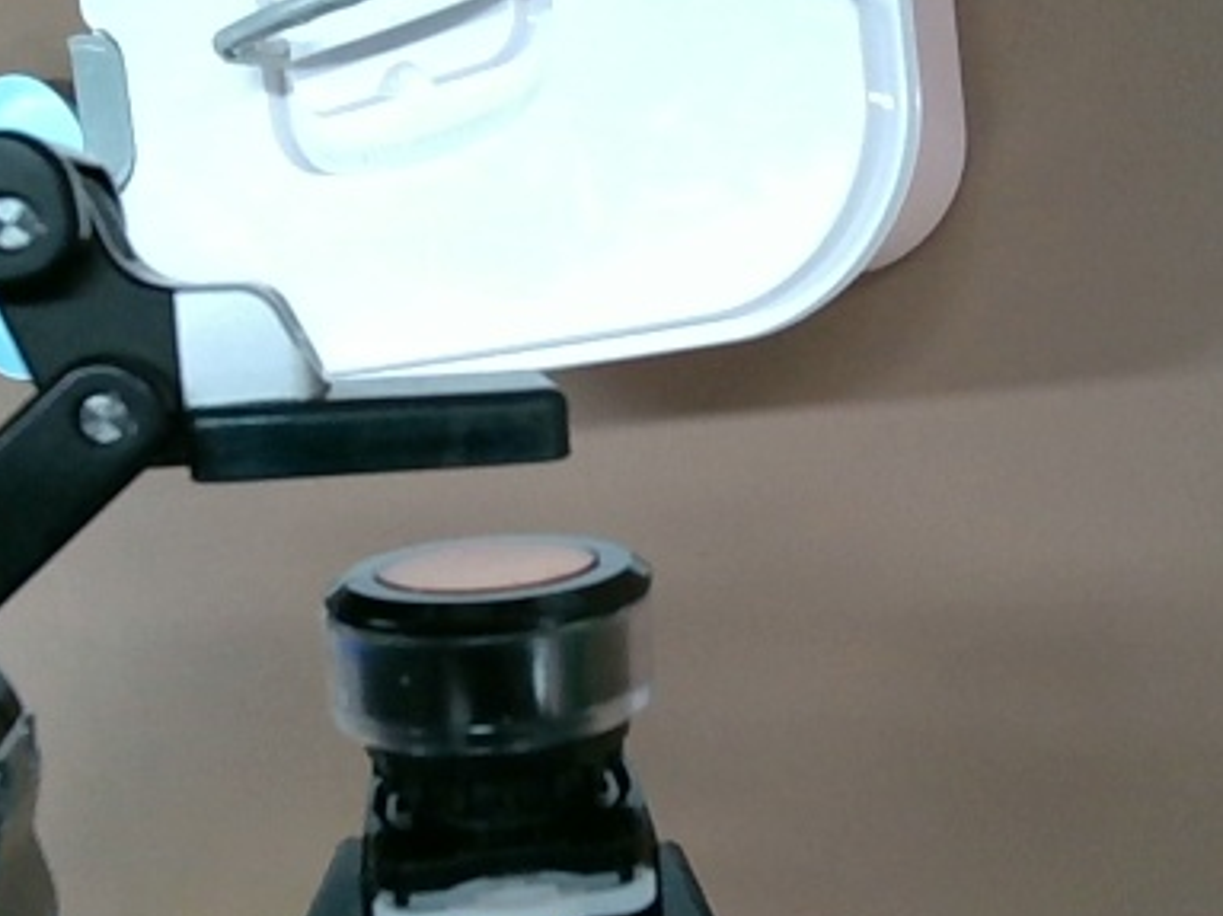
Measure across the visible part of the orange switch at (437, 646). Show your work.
Physical size ≈ 3.0 cm
Edge pixels: (331, 652), (630, 637)
Size in the image = √((630 - 331)² + (652 - 637)²) = 299 px
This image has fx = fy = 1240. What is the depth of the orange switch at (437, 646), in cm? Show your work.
Distance from the camera = focal length · physical size / size in the image = 1240 · 3.0 / 299 = 12.4 cm
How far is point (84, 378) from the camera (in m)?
0.112
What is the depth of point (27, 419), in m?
0.112
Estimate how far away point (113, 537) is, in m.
0.765
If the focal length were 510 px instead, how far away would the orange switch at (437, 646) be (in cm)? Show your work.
Distance from the camera = focal length · physical size / size in the image = 510 · 3.0 / 299 = 5.1 cm
